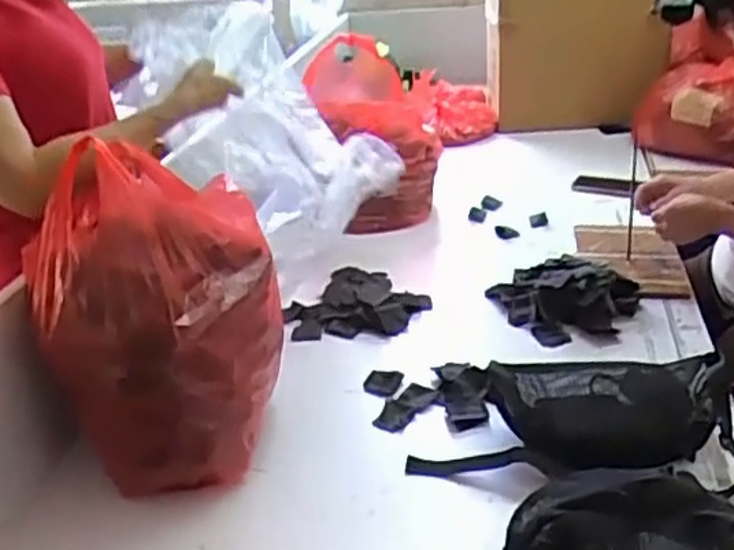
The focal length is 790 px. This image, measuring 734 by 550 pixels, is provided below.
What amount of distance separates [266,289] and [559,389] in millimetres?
411

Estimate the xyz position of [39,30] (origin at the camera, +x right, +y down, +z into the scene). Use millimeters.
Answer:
(-412, -307, 1006)

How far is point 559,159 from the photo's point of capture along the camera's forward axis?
6.514 ft

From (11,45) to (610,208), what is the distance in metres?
1.235

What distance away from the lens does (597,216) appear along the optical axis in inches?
68.84

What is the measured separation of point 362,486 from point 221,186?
40.8cm

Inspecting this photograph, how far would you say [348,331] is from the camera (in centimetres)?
131.1

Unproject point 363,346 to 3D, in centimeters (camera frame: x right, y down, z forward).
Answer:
(-0.5, 11.6, 127.7)

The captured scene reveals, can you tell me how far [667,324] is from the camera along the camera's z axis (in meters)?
1.249

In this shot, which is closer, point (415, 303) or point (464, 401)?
point (464, 401)

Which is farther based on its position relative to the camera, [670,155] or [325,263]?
[670,155]

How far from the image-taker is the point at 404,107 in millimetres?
1624

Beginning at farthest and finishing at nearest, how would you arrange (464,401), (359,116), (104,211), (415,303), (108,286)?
(359,116), (415,303), (464,401), (104,211), (108,286)

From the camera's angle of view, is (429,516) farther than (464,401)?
No

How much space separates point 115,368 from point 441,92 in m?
1.409

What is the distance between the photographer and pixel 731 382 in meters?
1.041

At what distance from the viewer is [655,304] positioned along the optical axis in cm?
129.0

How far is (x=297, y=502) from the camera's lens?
0.952 metres

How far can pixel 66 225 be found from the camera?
2.902 feet

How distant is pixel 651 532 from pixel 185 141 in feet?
2.776

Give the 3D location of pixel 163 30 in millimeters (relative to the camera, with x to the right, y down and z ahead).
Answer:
(-276, -332, 1084)

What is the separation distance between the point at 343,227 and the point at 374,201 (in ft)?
0.270

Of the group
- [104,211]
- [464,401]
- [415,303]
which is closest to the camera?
[104,211]
